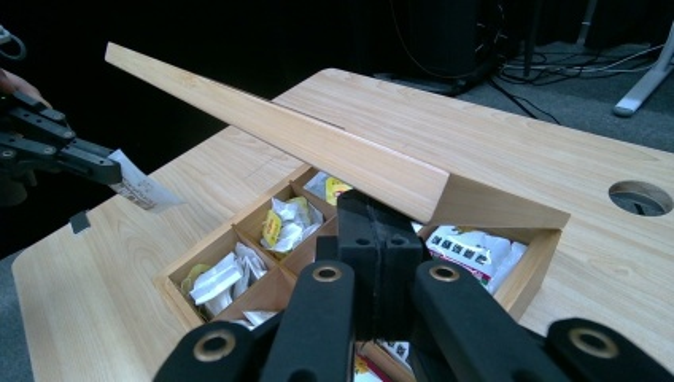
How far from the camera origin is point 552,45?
194.9 cm

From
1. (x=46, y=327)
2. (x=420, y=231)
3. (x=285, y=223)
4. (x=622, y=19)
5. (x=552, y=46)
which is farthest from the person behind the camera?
(x=552, y=46)

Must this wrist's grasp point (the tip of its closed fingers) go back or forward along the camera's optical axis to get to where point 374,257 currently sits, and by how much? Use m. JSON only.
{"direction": "back", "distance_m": 0.035}

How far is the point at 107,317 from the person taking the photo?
1.172 feet

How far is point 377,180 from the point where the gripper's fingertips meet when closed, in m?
0.031

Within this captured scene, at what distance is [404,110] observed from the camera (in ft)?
1.746

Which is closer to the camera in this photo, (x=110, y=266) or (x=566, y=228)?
(x=566, y=228)

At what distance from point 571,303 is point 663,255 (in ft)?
0.315

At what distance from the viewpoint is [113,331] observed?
1.125 feet

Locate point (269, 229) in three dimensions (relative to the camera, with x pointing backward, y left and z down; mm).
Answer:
(-319, 62, 36)

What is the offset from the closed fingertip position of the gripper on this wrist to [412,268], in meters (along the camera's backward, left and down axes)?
(0.035, -0.008, 0.011)

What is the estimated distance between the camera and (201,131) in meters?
1.105

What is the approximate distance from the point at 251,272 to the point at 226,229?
4.9 cm

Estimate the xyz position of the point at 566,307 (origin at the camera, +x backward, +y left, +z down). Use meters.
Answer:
(-0.277, -0.186, 0.095)

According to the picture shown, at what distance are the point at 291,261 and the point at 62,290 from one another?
1.020 feet

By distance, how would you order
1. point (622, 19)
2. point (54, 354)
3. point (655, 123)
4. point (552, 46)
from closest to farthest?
point (54, 354)
point (655, 123)
point (622, 19)
point (552, 46)

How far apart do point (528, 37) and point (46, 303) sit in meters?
1.892

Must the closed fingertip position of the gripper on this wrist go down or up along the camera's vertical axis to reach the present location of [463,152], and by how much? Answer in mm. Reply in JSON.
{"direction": "up", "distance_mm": 56}

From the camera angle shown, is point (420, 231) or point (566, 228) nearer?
point (420, 231)

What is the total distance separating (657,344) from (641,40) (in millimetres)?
2174

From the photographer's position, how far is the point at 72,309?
1.230 feet

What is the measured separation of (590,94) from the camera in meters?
1.552

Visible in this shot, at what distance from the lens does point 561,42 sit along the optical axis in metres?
1.950

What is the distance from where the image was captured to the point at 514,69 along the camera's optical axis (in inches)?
72.13

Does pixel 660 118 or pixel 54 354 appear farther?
pixel 660 118

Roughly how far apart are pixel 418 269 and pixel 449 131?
1.427ft

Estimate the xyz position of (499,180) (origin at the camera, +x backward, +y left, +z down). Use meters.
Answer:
(-0.390, -0.185, -0.012)
